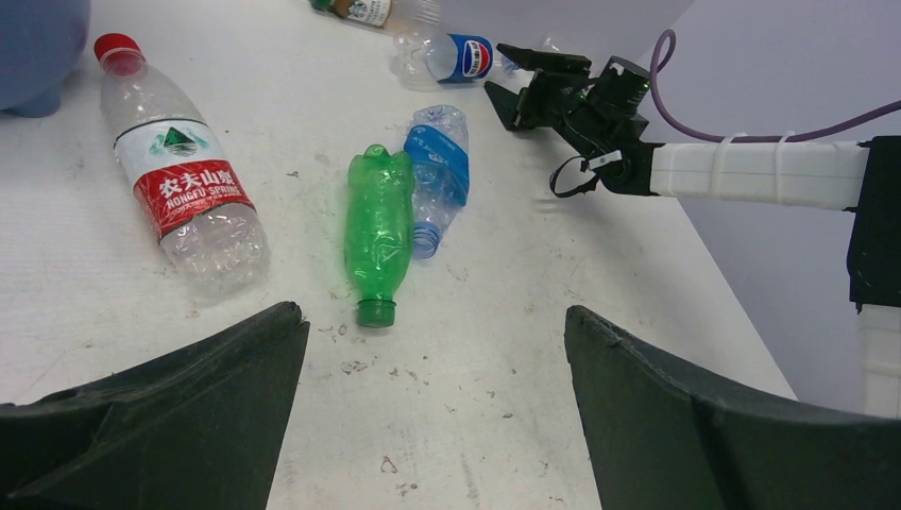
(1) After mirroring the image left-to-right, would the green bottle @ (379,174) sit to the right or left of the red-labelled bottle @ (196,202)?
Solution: left
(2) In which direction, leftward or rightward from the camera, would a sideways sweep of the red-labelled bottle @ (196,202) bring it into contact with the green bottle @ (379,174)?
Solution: rightward
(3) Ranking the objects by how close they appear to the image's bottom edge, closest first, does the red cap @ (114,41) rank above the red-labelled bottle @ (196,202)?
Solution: no
